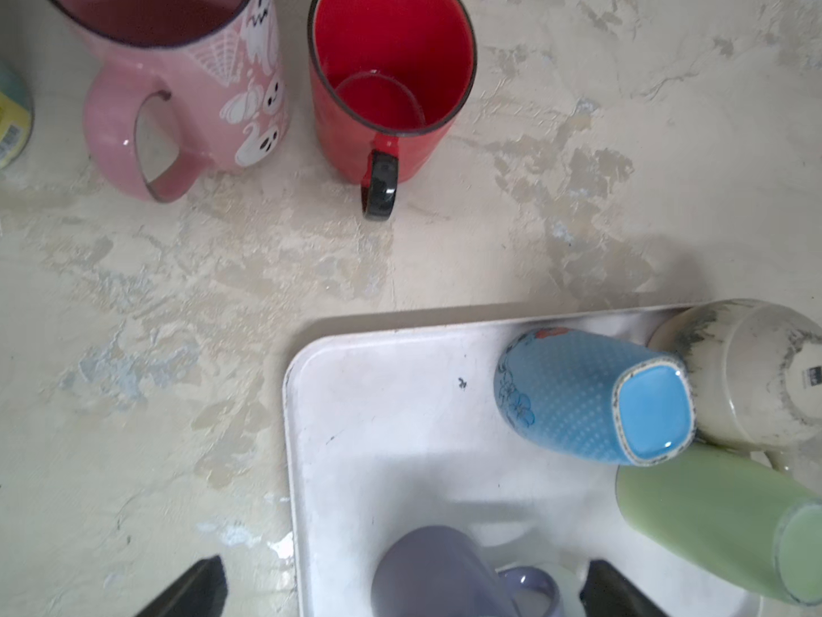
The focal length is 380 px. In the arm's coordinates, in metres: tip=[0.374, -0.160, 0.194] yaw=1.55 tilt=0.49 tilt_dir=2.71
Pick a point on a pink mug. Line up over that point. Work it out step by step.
Pink mug: at (188, 86)
Spot straight below the gripper: (347, 400)
Offset right in the picture ≈ -0.073 m
Offset up in the picture ≈ 0.147 m
Picture right, in the arm's axes = (cos(yaw), sin(yaw)) = (cos(1.55), sin(1.55)) = (0.021, 1.000)
Picture up, in the arm's axes = (-sin(yaw), cos(yaw)) = (-1.000, 0.021)
Move = offset right × picture right + offset up × picture up = -0.073 × (0.021, 1.000) + 0.147 × (-1.000, 0.021) = (-0.149, -0.070) m
Goal = tip + move = (0.374, -0.160) + (-0.149, -0.070) = (0.225, -0.230) m
Distance to move = √((-0.149)² + (-0.070)²) = 0.165 m
Lined up to begin with (within 0.02 m)? 0.165 ≥ 0.02, so no
